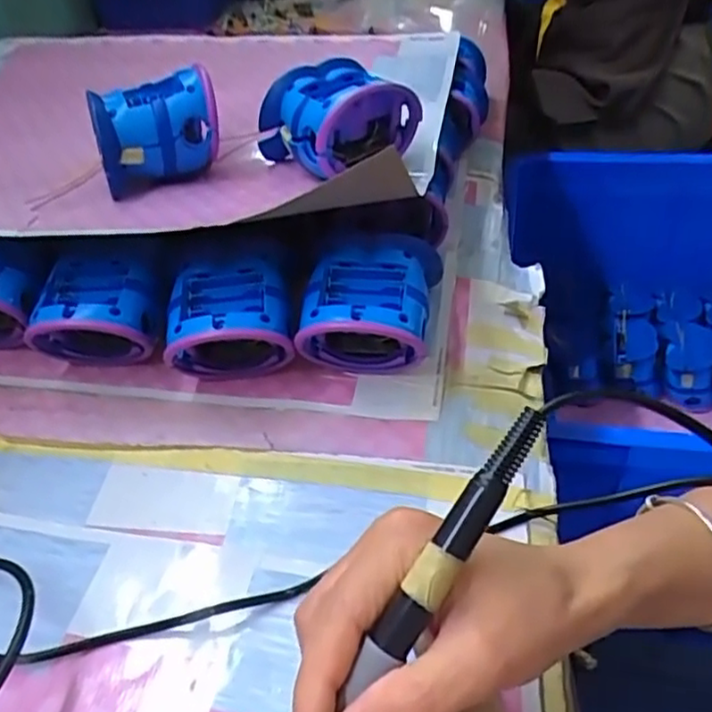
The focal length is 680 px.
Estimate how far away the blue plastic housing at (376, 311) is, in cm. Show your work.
Endpoints: (302, 305), (429, 305)
Actual span ≈ 8.4 cm
Span in pixels = 429 - 302 = 127 px
Depth = focal length · actual span / span in pixels = 680 · 8.4 / 127 = 45.0 cm
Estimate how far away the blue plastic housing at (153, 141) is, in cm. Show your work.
Endpoints: (97, 147), (217, 118)
Actual span ≈ 8.8 cm
Span in pixels = √((217 - 97)² + (147 - 118)²) = 123 px
Depth = focal length · actual span / span in pixels = 680 · 8.8 / 123 = 48.7 cm
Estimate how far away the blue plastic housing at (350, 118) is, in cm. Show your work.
Endpoints: (258, 117), (422, 117)
Actual span ≈ 11.5 cm
Span in pixels = 422 - 258 = 164 px
Depth = focal length · actual span / span in pixels = 680 · 11.5 / 164 = 47.7 cm
